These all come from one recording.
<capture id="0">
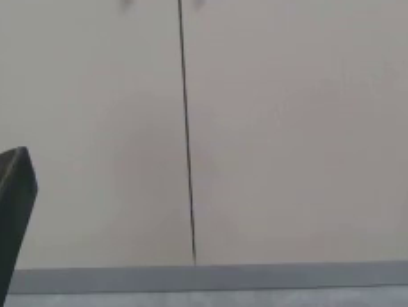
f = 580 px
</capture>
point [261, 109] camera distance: 29.8 inches
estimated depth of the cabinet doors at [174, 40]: 27.7 inches
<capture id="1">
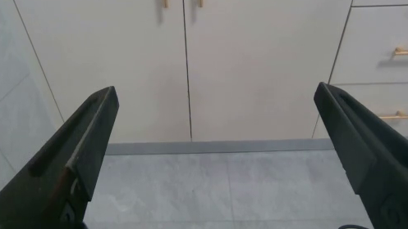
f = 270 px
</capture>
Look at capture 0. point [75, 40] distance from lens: 27.7 inches
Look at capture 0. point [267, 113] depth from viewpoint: 29.9 inches
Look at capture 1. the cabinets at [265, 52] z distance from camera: 28.4 inches
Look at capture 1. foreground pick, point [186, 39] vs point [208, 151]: point [186, 39]
